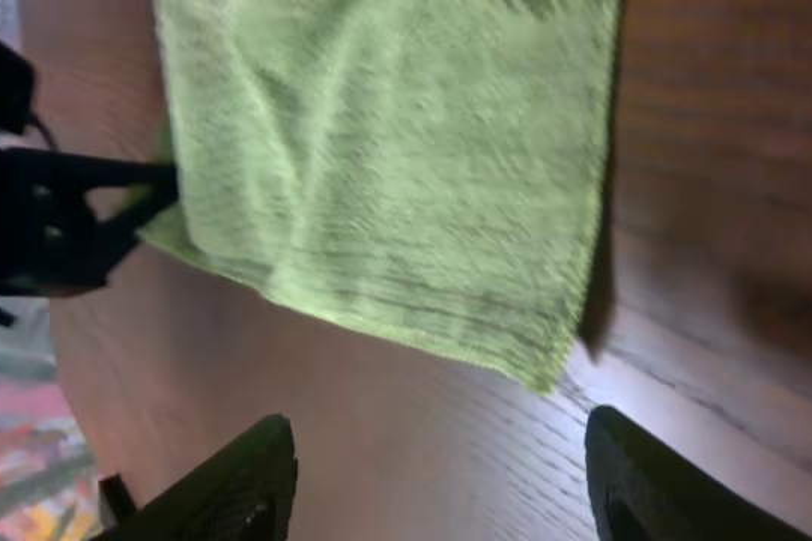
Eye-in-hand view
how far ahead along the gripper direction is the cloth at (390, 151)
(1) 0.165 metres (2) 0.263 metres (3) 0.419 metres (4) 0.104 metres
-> 4
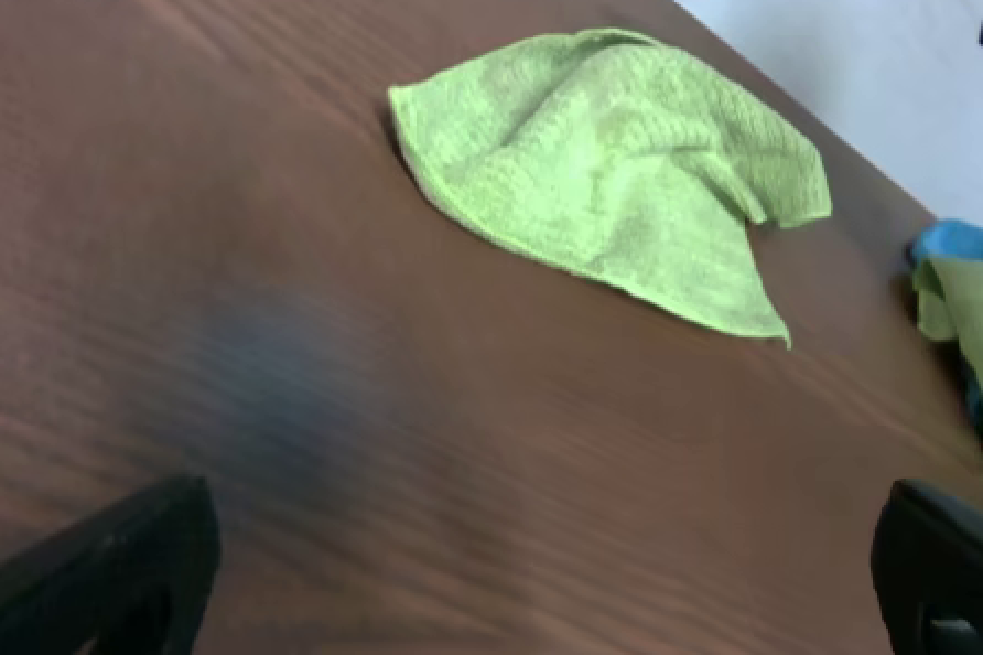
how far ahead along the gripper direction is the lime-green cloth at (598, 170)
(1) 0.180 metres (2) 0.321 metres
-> 2
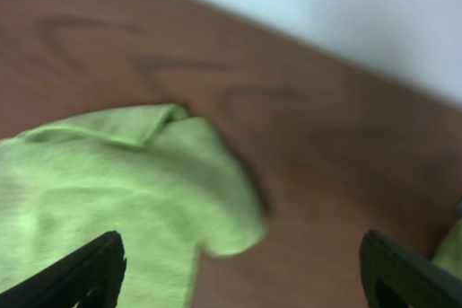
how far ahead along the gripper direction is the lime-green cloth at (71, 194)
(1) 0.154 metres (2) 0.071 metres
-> 1
